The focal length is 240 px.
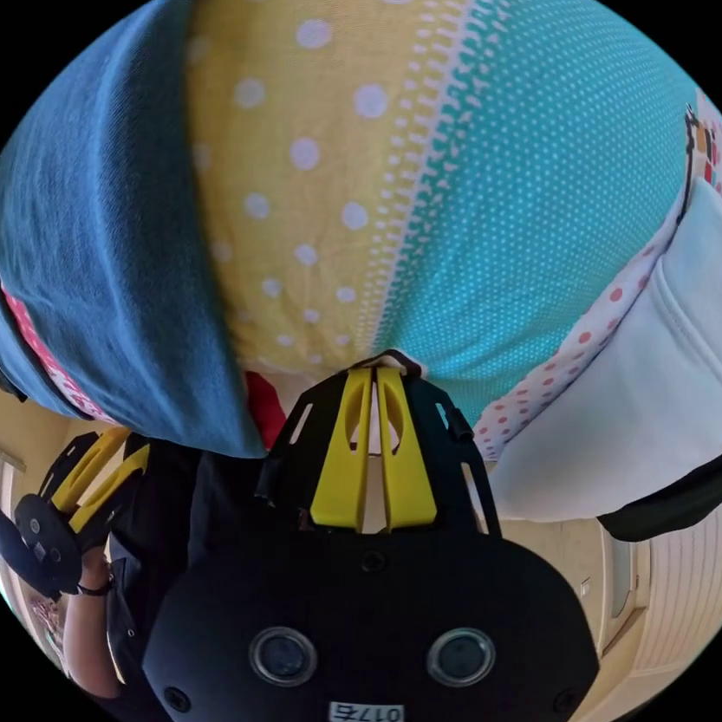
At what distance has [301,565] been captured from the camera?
41mm

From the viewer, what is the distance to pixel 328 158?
0.217ft

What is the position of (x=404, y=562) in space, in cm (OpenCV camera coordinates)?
(0.9, 4.4, 4.1)

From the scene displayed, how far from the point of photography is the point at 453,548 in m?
0.043

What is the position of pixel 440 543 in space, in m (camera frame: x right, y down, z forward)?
(0.018, 0.042, 0.044)

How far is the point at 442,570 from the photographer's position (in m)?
0.039

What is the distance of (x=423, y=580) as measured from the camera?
3.7 cm

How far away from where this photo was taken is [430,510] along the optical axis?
0.058 meters

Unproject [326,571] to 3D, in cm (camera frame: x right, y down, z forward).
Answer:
(-0.8, 4.5, 4.0)

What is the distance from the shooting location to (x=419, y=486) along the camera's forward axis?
6.5cm

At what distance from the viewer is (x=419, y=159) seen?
0.066 metres

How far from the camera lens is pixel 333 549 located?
0.044 metres
